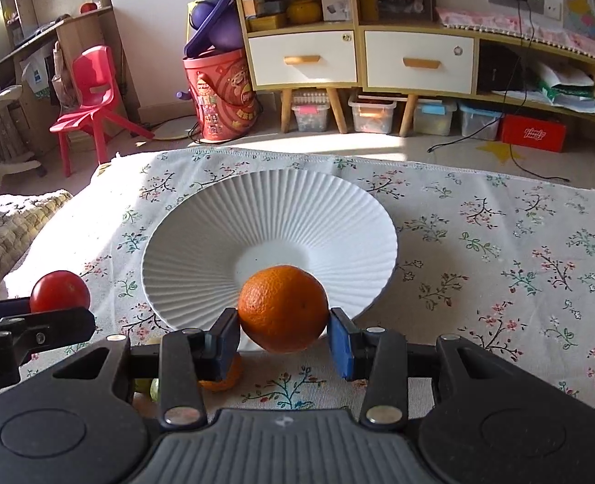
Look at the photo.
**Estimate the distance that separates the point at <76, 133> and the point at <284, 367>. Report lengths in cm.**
~173.6 cm

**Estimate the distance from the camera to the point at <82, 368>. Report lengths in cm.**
The depth is 6.9 cm.

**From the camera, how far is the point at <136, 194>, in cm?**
About 42.0 cm from the camera.

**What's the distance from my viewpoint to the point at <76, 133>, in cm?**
The camera is 140.9 cm from the point at <76, 133>.

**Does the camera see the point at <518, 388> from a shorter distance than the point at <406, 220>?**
Yes.

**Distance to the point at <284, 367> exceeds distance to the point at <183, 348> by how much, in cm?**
The point at <284, 367> sits 14.8 cm further back.

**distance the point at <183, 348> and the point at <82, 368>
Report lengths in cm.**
Close to 2.8 cm.

